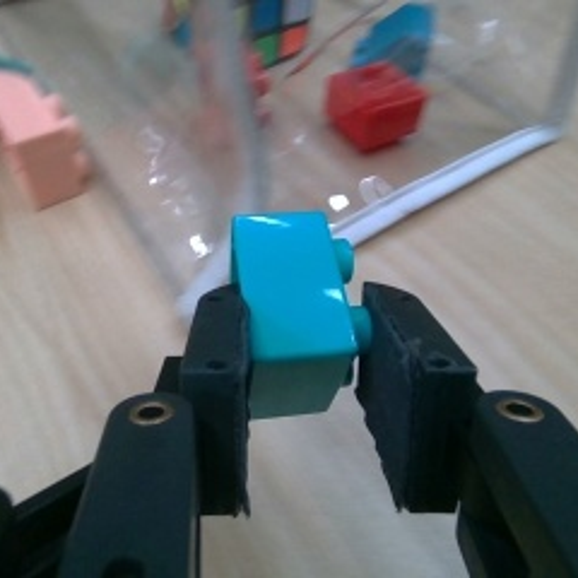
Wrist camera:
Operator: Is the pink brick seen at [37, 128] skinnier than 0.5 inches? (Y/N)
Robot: N
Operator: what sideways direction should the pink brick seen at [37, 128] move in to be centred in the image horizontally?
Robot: right
